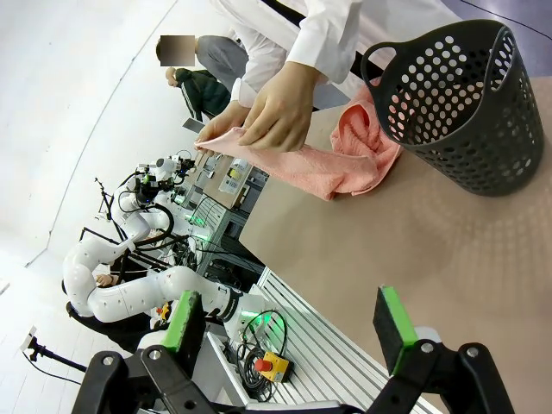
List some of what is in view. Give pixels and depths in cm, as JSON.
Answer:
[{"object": "basket", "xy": [462, 107], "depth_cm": 48.9}, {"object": "towel", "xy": [337, 168], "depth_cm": 66.1}]

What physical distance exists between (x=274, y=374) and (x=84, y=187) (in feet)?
12.161

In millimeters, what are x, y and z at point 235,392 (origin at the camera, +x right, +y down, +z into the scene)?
(-141, 614, 933)

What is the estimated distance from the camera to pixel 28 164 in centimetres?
306.4

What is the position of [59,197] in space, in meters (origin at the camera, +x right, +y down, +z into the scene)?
(-2.819, -0.196, 3.363)

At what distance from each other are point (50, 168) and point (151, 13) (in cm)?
236.0

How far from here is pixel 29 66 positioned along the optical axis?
2722 millimetres

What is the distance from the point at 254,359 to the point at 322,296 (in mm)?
502

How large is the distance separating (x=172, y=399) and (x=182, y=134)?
404.1 centimetres

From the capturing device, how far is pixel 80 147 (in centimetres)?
332.4

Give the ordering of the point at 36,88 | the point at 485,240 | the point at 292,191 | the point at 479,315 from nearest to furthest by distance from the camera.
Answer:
the point at 479,315 < the point at 485,240 < the point at 292,191 < the point at 36,88

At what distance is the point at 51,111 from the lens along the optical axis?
3.032 m

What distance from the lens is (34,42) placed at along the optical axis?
265.3 cm

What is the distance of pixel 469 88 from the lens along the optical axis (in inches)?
18.10

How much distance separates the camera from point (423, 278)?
1.593 feet

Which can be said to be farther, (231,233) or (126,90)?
(126,90)

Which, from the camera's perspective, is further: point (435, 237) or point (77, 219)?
point (77, 219)

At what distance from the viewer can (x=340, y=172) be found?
0.668m
